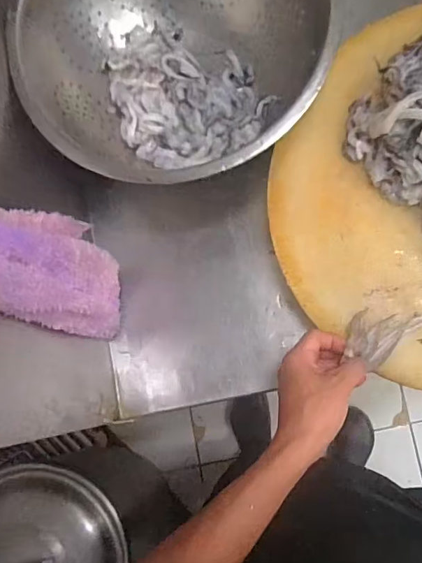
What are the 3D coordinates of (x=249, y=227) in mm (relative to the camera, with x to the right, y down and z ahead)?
(50, -64, 568)

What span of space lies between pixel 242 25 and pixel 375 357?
43.4 centimetres

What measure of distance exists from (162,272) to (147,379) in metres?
0.13

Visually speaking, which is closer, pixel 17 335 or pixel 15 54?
pixel 17 335

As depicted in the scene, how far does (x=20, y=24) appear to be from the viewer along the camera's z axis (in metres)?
0.53

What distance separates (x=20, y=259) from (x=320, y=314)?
0.29 meters

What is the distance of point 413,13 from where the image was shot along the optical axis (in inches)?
20.22

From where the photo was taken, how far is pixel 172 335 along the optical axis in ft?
1.87

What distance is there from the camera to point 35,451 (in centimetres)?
122.8

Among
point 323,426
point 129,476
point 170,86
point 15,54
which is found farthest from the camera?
point 129,476

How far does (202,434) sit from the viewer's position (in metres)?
1.30

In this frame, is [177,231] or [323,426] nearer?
[323,426]

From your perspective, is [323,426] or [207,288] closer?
[323,426]

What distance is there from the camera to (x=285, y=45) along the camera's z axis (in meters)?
0.55

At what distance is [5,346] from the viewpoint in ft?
1.32

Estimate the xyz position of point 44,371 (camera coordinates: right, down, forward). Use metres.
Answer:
(-0.153, 0.087, 0.445)

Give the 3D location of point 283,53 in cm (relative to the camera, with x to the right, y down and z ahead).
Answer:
(8.9, -26.4, 56.0)

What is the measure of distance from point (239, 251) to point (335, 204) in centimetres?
13.4

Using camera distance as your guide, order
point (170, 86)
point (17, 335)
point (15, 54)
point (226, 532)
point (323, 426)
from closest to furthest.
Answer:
point (226, 532), point (323, 426), point (17, 335), point (15, 54), point (170, 86)

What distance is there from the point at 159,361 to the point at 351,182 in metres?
0.31

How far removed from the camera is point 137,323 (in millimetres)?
578

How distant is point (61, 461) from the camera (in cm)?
122.5

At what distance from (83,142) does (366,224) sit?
318 millimetres
